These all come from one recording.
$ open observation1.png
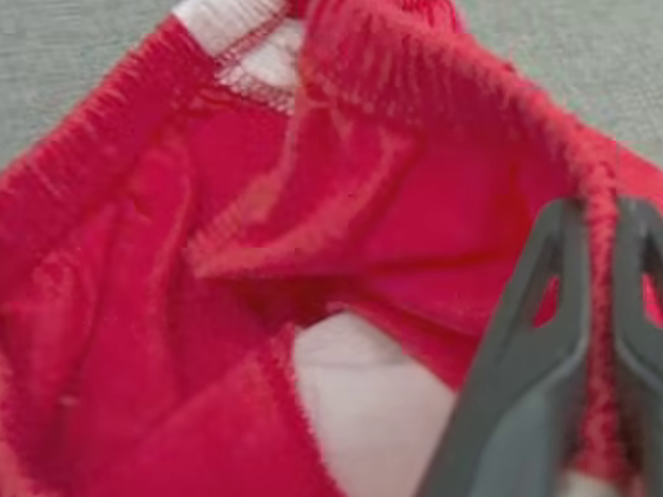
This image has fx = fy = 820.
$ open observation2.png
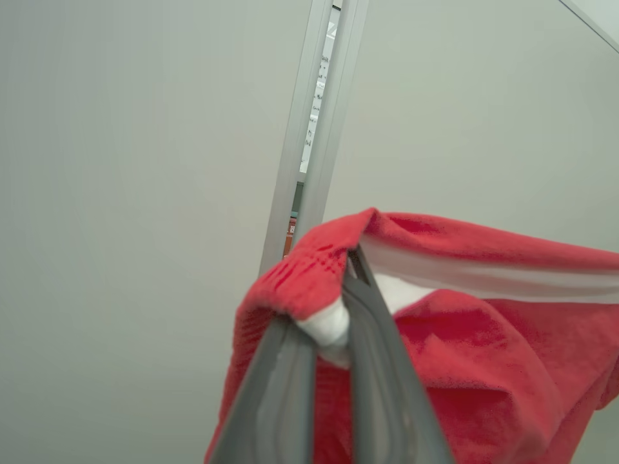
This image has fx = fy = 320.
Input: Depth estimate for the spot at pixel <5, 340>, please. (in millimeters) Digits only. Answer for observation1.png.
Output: 176
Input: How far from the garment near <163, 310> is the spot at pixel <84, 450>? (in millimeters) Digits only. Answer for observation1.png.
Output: 29
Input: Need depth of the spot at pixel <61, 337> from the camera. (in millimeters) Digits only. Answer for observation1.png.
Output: 177
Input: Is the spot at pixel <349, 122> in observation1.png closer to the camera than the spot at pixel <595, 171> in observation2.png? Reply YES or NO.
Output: YES.
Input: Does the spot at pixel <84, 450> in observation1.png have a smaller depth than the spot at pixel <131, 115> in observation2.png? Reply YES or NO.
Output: YES.
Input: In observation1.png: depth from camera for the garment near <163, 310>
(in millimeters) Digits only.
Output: 179
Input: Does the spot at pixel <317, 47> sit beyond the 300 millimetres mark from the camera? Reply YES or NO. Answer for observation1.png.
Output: NO.
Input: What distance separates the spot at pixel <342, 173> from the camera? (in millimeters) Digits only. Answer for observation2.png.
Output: 472
